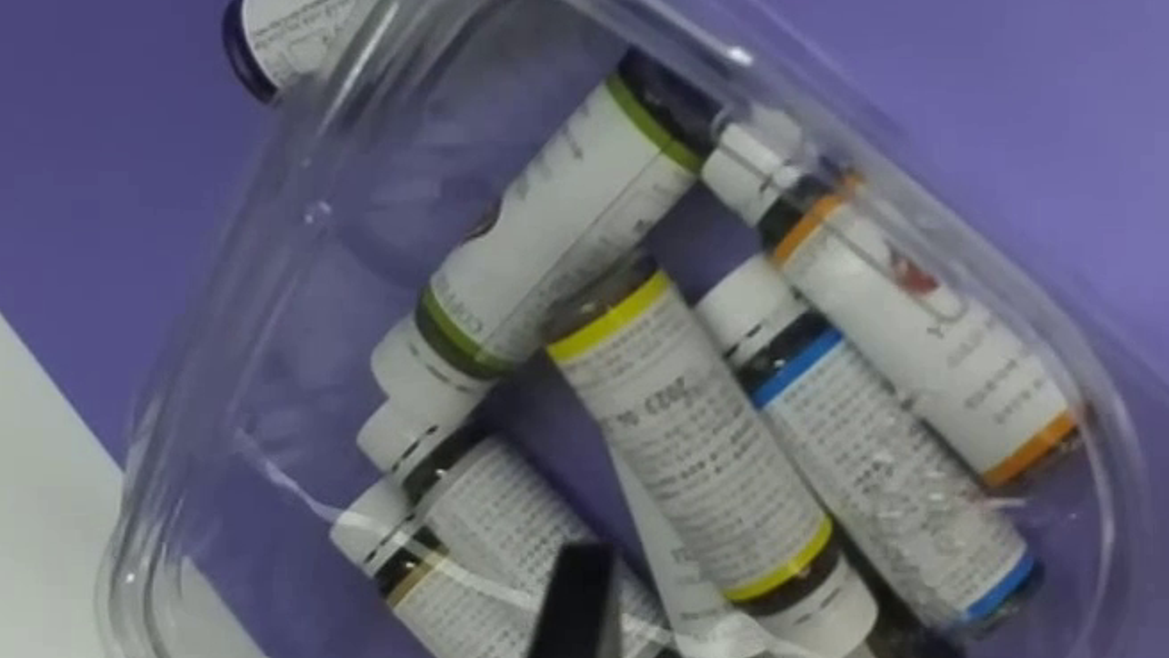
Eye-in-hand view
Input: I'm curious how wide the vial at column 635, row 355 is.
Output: 2.3 centimetres
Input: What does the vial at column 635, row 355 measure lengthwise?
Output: 8.1 centimetres
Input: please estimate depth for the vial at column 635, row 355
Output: 21.6 centimetres
